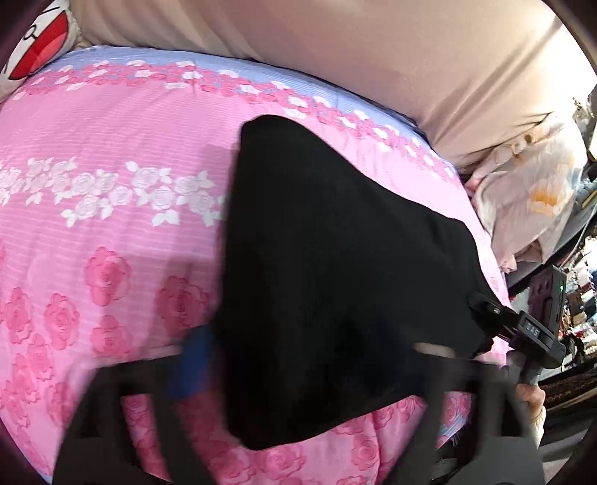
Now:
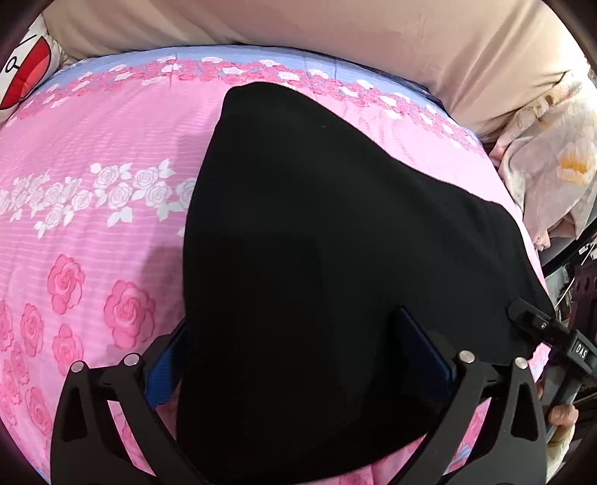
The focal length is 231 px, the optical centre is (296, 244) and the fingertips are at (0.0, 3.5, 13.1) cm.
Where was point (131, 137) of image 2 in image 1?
[166, 142]
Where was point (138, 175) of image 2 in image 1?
[179, 181]
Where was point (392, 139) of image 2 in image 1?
[382, 172]
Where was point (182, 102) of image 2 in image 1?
[208, 115]
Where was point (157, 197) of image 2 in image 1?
[200, 205]
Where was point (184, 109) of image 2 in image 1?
[212, 123]
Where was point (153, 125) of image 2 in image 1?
[185, 134]
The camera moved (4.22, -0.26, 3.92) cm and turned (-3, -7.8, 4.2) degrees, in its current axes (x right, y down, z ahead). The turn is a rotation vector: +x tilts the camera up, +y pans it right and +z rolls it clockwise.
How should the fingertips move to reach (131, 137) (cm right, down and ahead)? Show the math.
Match in image 1: (166, 142)
Lens distortion: too large to triangulate
Depth: about 15.5 cm
Right of the camera: about -15.2 cm
Down from the camera: about -9.9 cm
Offset = (right, down, depth) - fingertips = (-15.2, -9.9, 15.5) - (0.0, 3.5, 13.1) = (-15.2, -13.4, 2.4) cm
If I closed now, would that point be between the fingertips? no
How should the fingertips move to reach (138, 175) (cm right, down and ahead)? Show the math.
Match in image 1: (179, 181)
Lens distortion: too large to triangulate
Depth: about 13.9 cm
Right of the camera: about -12.1 cm
Down from the camera: about -5.2 cm
Offset = (right, down, depth) - fingertips = (-12.1, -5.2, 13.9) - (0.0, 3.5, 13.1) = (-12.1, -8.7, 0.8) cm
If I closed now, would that point be between the fingertips? no
